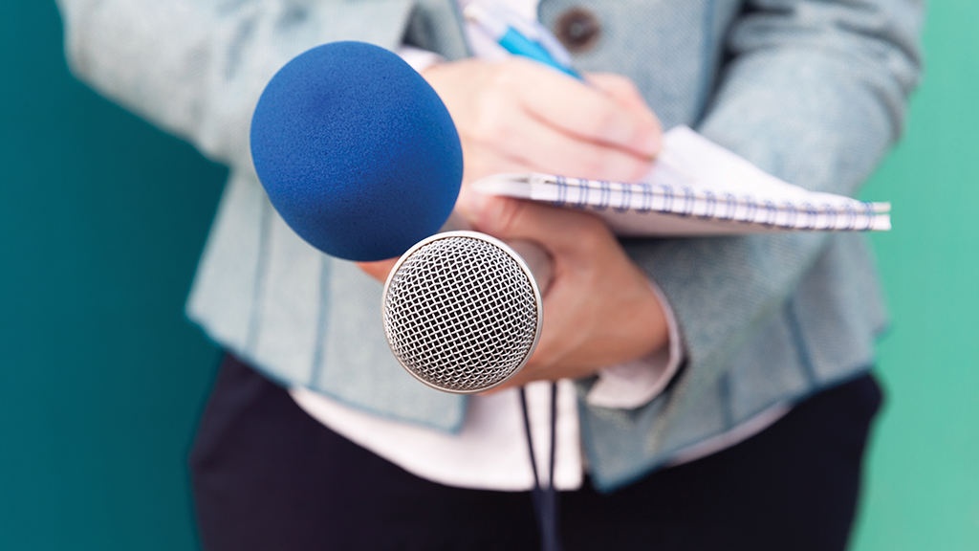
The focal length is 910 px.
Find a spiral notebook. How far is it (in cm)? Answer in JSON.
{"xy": [696, 197], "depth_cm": 35.5}
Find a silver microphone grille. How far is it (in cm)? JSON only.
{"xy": [461, 312], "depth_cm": 27.3}
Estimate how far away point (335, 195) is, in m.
0.290
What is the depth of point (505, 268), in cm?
27.6
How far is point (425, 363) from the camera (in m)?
0.277
